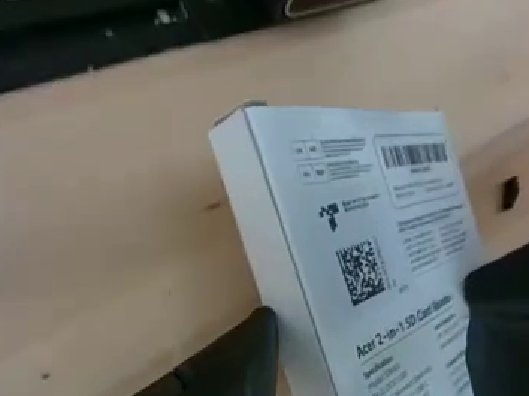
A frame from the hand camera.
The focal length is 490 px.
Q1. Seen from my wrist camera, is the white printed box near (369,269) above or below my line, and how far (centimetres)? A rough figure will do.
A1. Up: 1 cm.

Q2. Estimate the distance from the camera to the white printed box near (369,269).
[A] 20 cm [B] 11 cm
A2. B

